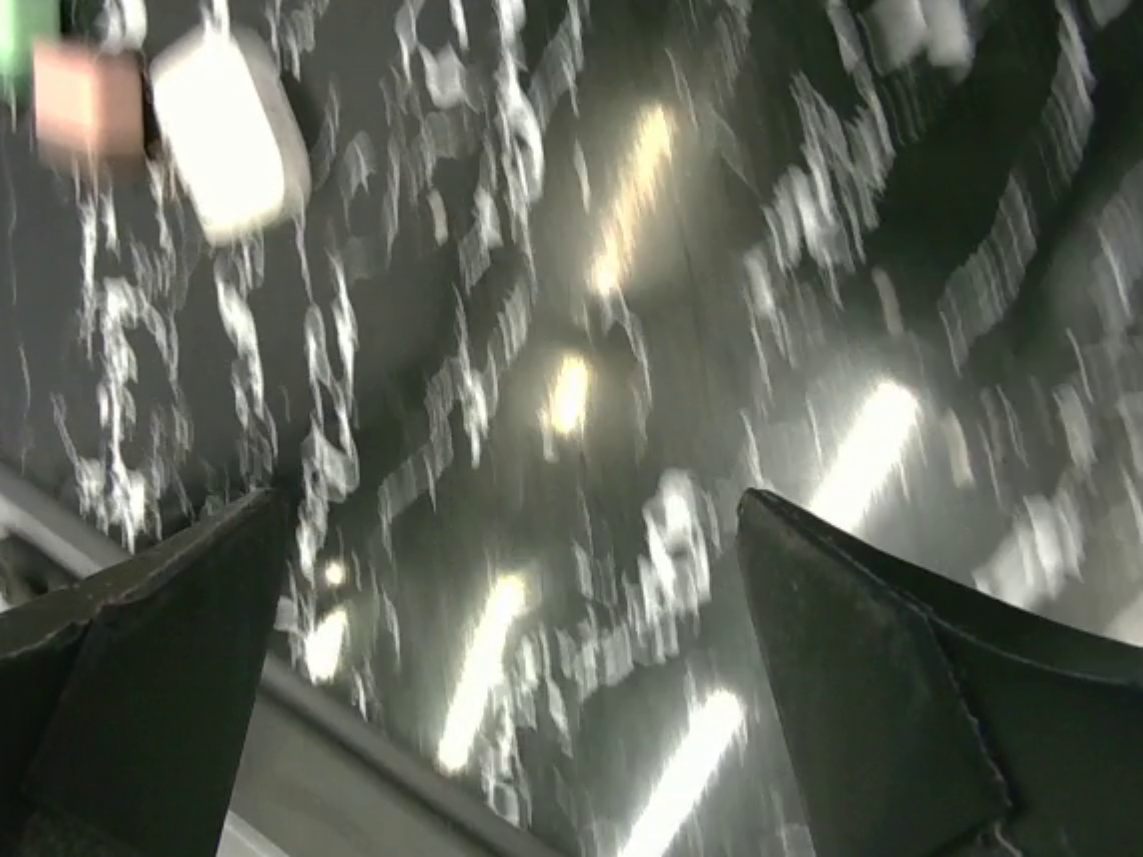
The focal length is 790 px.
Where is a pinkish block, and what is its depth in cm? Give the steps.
Location: (86, 90)
Opposite edges: (34, 99), (142, 99)
Apparent size = 142 - 34 = 108 px
True size ≈ 4.5 cm
Depth = focal length × true size / apparent size = 790 × 4.5 / 108 = 32.9 cm
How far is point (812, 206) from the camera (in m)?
0.232
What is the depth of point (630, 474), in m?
0.289
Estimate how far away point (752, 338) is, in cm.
25.3
